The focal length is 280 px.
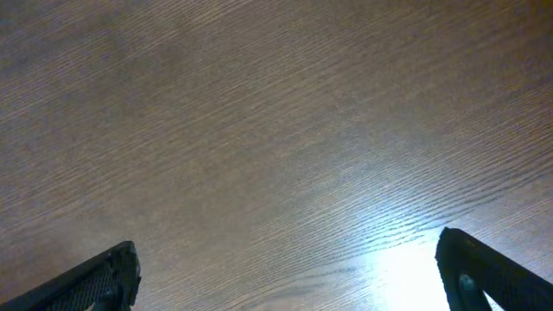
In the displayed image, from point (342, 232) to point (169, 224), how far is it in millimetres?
167

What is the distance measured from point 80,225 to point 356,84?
11.50 inches

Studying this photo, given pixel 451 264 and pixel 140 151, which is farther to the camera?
pixel 140 151

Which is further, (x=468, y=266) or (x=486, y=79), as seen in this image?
(x=486, y=79)

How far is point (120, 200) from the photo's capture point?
0.262 meters

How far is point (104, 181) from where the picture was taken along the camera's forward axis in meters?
0.260

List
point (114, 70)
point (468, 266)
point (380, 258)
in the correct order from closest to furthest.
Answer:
point (468, 266) < point (114, 70) < point (380, 258)

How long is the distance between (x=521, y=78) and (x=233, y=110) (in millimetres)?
279

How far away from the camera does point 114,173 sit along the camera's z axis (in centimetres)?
26.0

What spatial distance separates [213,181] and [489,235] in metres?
0.281

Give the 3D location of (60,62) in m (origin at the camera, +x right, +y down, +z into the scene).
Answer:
(-0.192, -0.082, 0.249)

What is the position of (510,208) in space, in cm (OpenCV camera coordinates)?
(23.8, 5.5, 28.0)

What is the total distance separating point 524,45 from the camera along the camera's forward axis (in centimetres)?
26.7

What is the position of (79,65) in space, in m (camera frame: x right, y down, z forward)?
(-0.175, -0.080, 0.250)

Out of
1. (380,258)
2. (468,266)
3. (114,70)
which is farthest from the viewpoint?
(380,258)

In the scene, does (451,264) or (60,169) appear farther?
(60,169)

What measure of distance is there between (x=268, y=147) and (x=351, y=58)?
113 millimetres

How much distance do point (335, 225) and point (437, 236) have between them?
0.105 metres

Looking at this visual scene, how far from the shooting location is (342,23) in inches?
10.14

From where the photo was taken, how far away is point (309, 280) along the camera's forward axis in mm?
277

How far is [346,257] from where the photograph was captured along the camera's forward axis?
27.7cm

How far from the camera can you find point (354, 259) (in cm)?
27.7

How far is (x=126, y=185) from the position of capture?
0.261m
